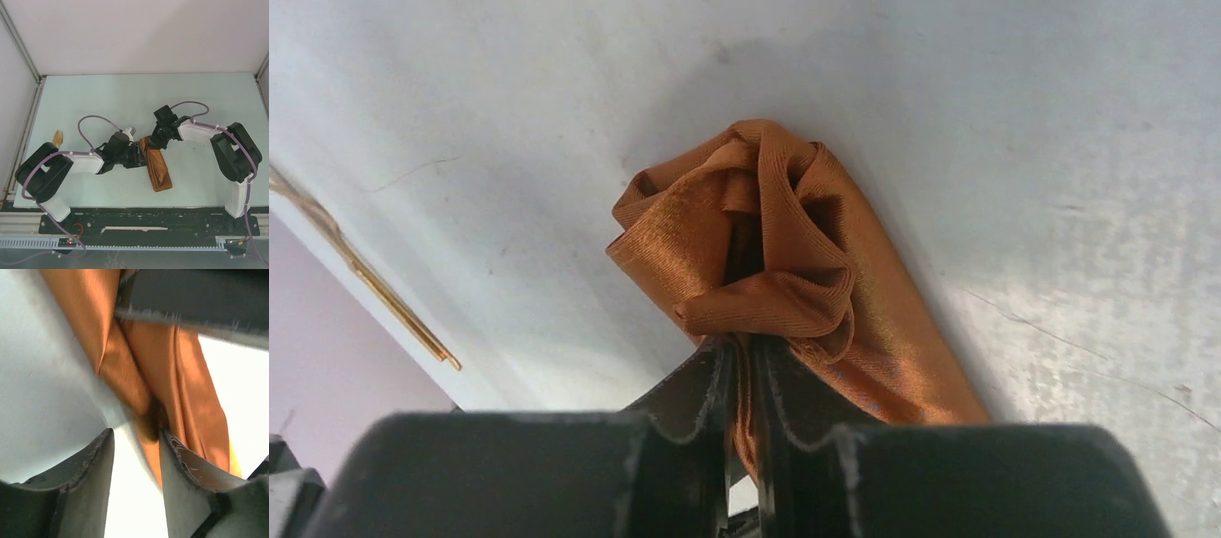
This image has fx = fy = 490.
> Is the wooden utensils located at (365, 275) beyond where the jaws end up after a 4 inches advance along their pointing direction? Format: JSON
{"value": true}
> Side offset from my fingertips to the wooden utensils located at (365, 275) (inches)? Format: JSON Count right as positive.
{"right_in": -12.6}
